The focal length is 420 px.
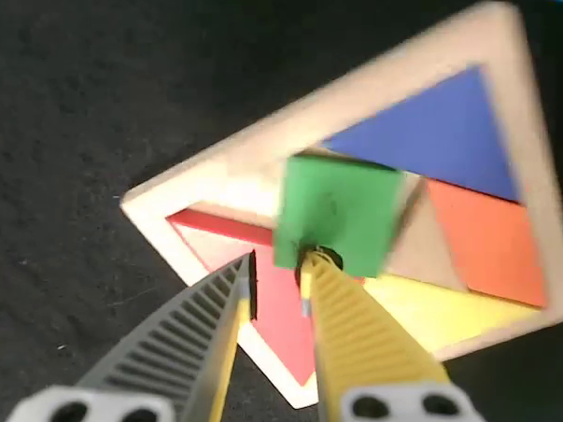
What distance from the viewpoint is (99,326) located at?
15.8cm

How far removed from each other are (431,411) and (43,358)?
152 mm

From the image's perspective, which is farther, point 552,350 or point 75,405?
point 552,350

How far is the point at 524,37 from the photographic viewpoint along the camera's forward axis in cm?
10.8

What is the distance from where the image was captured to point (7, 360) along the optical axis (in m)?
0.167

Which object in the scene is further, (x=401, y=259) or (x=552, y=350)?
(x=552, y=350)

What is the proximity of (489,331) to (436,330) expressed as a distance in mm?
21

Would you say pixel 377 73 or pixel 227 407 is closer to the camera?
pixel 377 73

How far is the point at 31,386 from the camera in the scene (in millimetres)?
176

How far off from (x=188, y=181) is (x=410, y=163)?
6.4cm

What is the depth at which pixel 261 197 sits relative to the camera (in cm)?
12.9

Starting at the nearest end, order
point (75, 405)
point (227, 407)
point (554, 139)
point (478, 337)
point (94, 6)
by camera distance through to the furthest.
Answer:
point (75, 405), point (94, 6), point (554, 139), point (478, 337), point (227, 407)

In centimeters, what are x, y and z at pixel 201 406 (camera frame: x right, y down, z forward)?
(-1.5, 3.7, 8.1)

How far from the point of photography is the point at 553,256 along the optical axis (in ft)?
0.468

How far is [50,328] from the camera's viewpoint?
0.517 ft

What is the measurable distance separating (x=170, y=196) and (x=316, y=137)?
0.047 meters

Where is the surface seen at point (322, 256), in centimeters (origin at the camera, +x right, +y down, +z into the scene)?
(1.3, 1.4, 13.1)

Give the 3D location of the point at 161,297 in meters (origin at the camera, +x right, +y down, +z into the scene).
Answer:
(-0.043, 0.031, 0.151)

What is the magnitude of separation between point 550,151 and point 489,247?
3.4cm

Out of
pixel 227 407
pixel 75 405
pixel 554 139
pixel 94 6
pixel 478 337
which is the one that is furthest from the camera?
pixel 227 407

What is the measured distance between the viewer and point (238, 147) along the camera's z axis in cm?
11.7

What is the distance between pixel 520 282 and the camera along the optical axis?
5.82 inches
